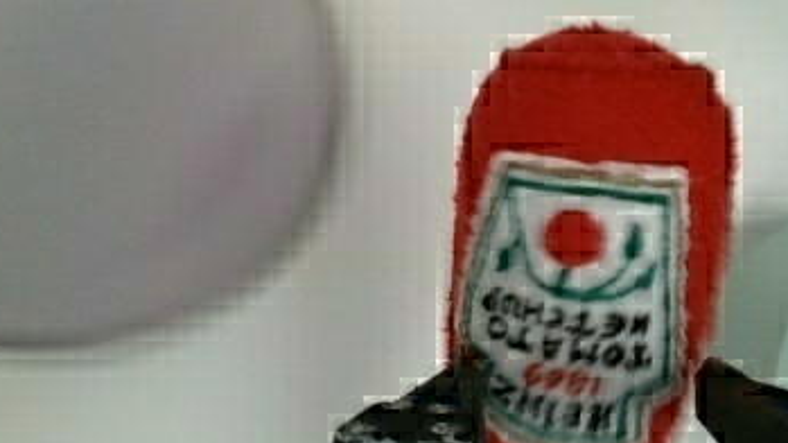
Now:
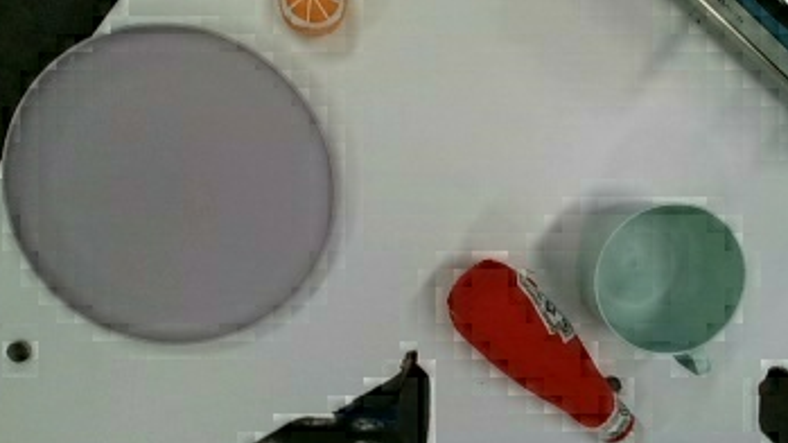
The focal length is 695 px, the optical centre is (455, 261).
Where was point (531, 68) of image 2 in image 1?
out of view
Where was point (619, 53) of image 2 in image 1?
out of view
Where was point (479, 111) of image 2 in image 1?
out of view
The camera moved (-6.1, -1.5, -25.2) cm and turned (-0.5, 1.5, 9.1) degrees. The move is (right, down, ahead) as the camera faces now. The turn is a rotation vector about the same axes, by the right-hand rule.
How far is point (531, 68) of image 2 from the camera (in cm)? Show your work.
Same point in image 1: out of view, so can't triangulate
Depth ≈ 56.8 cm
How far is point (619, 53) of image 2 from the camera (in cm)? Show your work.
Same point in image 1: out of view, so can't triangulate
Depth ≈ 56.4 cm
